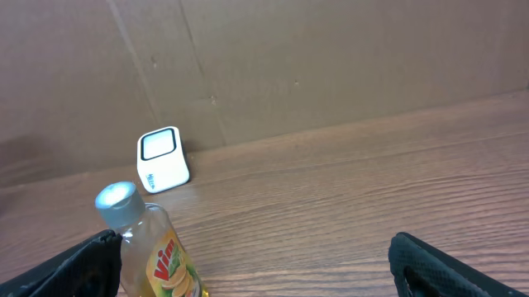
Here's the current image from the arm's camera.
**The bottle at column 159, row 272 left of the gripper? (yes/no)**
Yes

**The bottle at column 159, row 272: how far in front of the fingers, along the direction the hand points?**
Approximately 8.5 centimeters

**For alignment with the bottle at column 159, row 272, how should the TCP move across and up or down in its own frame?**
Left 8.6 centimeters, down 11.5 centimeters

